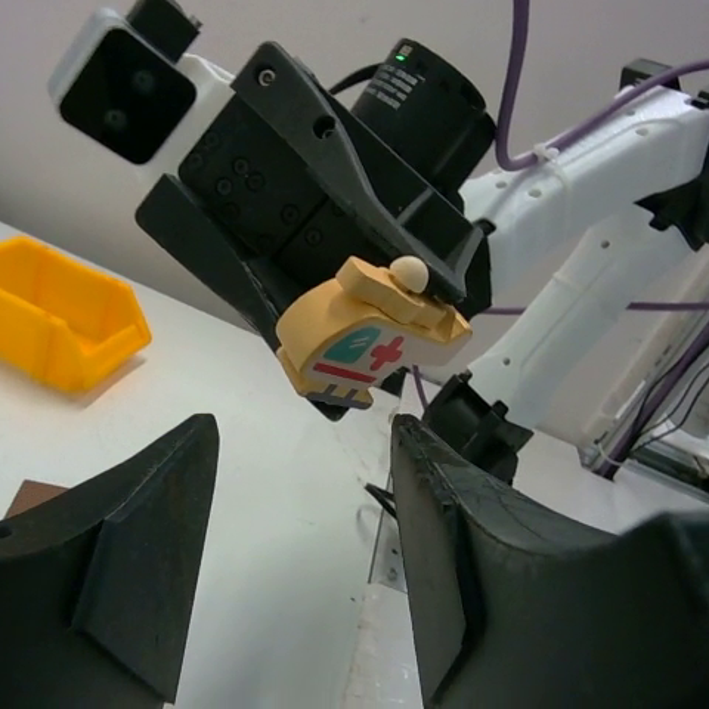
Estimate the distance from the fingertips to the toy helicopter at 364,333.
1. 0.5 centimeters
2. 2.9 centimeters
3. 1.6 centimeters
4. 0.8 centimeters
2
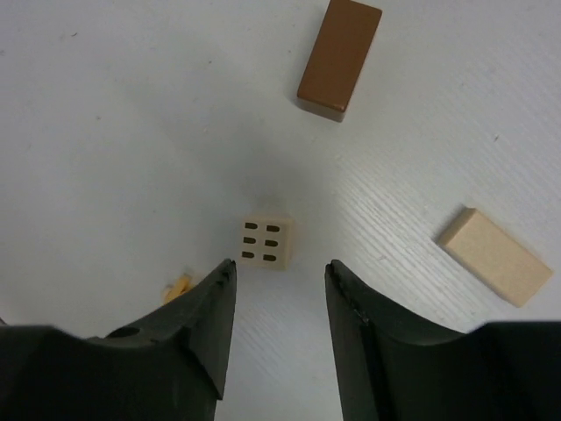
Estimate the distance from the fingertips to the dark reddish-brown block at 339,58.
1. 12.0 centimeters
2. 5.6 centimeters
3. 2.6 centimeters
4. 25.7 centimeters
1
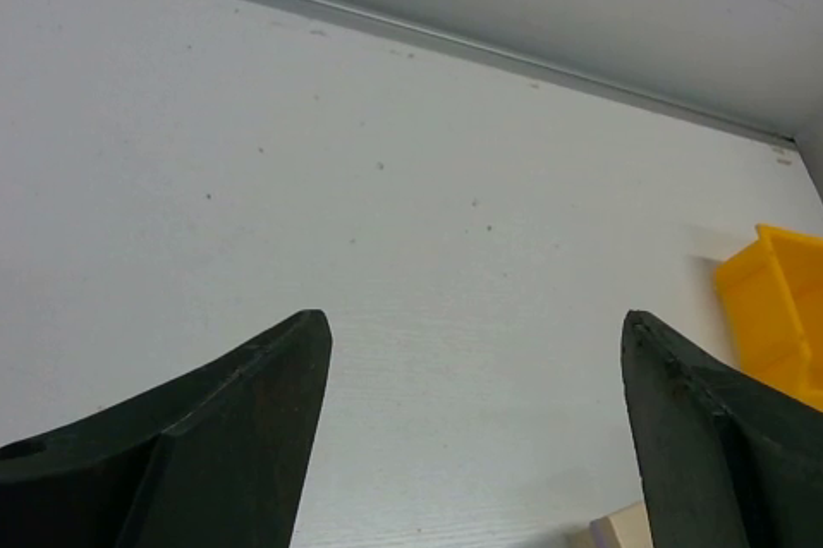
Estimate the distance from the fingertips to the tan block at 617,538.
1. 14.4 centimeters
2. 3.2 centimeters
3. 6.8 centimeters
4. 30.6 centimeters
4
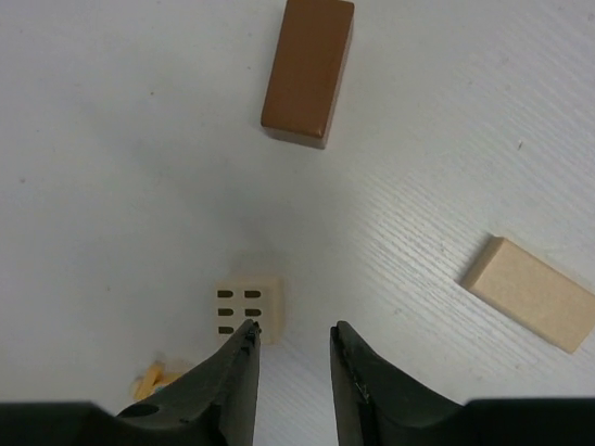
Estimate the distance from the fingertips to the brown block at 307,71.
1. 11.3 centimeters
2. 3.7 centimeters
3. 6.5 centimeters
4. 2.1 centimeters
1
